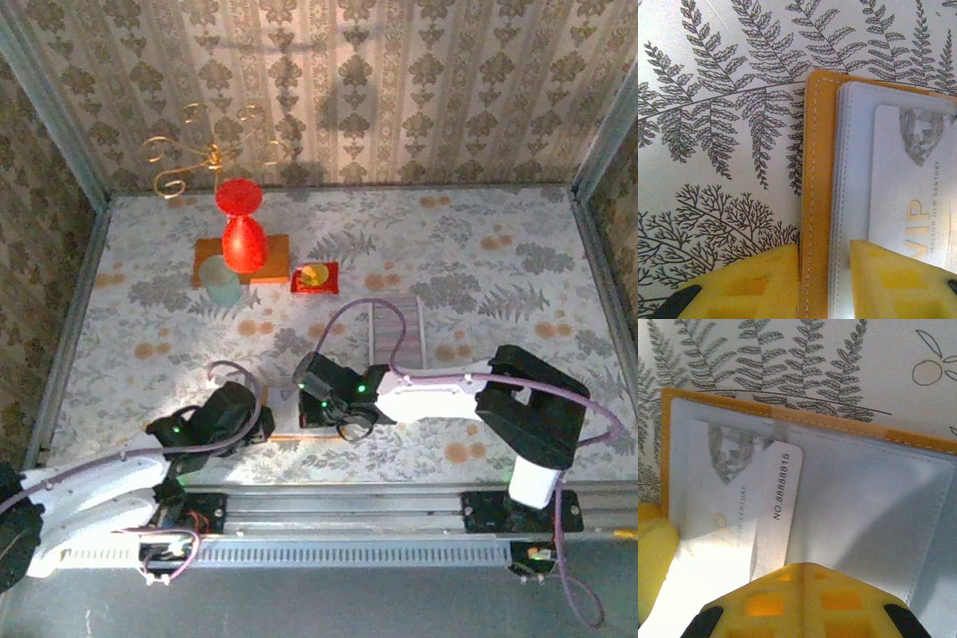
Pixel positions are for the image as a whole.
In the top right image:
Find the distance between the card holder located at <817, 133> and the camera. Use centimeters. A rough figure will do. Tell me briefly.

It's roughly 9 centimeters from the lens.

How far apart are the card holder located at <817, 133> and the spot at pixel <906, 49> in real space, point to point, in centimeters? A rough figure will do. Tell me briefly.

approx 7 centimeters

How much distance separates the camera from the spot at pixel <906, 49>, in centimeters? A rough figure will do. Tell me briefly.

Maybe 12 centimeters.

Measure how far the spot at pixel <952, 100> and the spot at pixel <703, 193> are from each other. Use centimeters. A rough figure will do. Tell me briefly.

My estimate is 11 centimeters.

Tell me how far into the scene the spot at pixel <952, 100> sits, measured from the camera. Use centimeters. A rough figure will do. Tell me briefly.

It's about 11 centimeters away.

